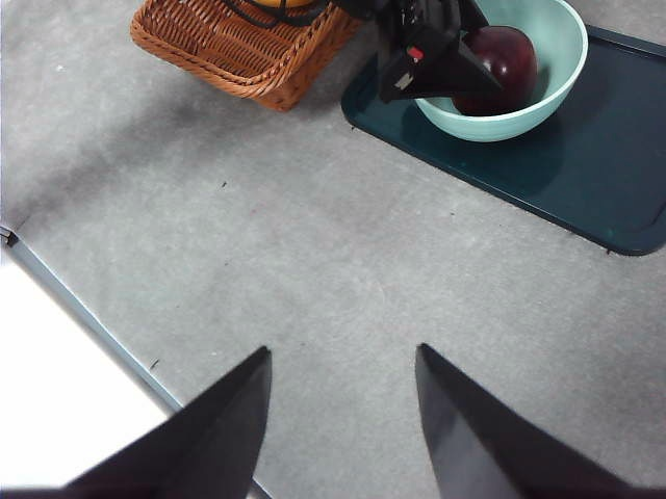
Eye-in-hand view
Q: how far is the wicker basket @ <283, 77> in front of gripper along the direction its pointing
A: That'd be 27.9 cm.
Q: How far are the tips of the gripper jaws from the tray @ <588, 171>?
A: About 27.8 cm.
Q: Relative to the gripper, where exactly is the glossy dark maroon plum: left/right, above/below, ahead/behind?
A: The move is 10.7 cm to the right, 8.3 cm up and 23.5 cm forward.
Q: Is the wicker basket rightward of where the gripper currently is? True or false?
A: False.
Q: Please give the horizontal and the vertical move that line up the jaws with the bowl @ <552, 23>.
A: Move 14.6 cm to the right and 10.0 cm up to align with the bowl @ <552, 23>.
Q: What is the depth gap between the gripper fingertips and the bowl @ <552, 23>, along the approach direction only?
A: About 25.8 cm, forward only.
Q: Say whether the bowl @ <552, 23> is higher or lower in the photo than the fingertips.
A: The bowl @ <552, 23> is higher in the photo.
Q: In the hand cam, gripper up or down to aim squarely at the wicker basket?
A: Nudge it up.
